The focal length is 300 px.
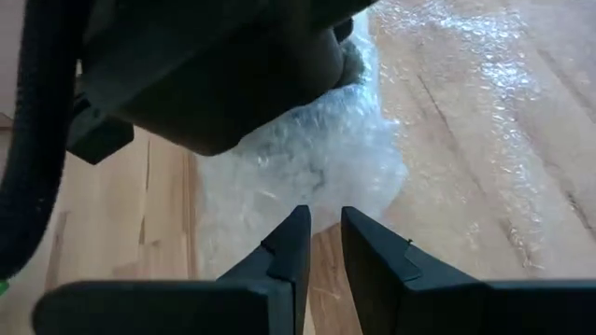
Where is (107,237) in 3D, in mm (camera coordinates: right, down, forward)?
(-165, 61, 261)

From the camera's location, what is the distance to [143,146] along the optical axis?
297 mm

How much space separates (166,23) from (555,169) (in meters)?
0.246

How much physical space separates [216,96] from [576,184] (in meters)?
0.235

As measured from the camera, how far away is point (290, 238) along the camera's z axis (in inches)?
3.03

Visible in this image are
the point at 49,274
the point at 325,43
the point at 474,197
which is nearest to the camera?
the point at 325,43

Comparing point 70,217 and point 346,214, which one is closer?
point 346,214

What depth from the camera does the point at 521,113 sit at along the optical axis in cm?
22.2

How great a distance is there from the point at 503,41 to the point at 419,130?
0.361ft

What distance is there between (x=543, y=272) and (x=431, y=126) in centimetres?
11.9

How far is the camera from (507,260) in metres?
0.185

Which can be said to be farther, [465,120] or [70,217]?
[70,217]

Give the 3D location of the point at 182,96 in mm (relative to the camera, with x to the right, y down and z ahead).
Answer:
(-28, -17, 73)

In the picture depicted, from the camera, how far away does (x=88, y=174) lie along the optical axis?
0.976ft

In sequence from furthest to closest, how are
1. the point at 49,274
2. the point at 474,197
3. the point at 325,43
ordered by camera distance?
the point at 49,274, the point at 474,197, the point at 325,43

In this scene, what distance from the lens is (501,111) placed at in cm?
22.6

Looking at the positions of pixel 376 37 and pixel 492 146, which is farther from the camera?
pixel 376 37

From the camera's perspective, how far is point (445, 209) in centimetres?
20.6

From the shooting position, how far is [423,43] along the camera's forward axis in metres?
0.269

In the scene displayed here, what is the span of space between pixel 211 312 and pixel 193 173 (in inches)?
9.79

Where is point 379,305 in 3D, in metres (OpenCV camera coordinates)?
(0.019, 0.032, 0.069)

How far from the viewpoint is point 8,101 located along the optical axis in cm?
33.6
